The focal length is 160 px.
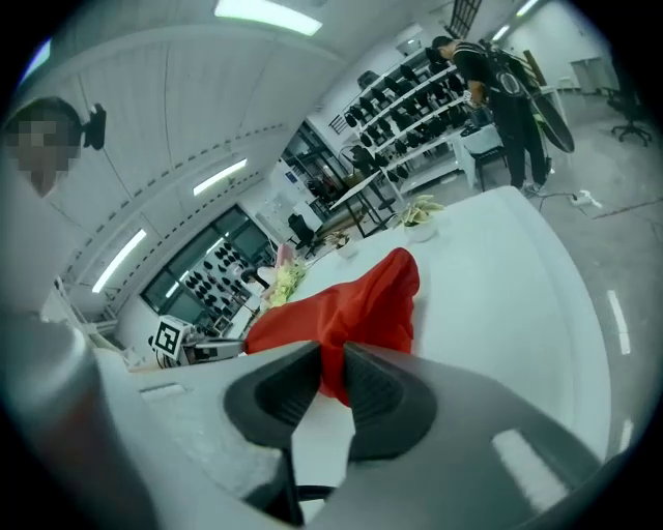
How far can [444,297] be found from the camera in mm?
176

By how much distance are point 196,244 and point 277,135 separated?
3361 millimetres

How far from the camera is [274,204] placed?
4130 mm

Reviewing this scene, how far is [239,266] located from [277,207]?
1915 mm

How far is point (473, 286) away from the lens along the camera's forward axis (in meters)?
0.154

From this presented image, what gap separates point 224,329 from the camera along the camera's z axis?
10.297 ft

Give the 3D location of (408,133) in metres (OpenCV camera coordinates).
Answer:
(1.159, -1.971, 1.782)

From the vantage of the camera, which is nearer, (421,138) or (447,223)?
(447,223)

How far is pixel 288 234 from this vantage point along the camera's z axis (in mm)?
4239

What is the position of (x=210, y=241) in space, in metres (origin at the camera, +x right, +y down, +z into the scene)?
(-3.224, -0.623, 3.583)

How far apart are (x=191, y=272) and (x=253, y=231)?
2.055 m

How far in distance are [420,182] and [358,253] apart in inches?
107.84

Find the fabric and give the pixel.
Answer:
(357,299)

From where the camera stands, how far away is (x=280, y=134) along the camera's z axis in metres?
2.807

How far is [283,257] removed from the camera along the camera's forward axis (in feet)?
6.192

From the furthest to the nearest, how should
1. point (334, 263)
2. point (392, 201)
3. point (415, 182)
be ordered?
point (392, 201) → point (415, 182) → point (334, 263)

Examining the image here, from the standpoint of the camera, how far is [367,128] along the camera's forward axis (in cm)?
198.7

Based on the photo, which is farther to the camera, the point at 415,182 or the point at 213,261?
the point at 213,261
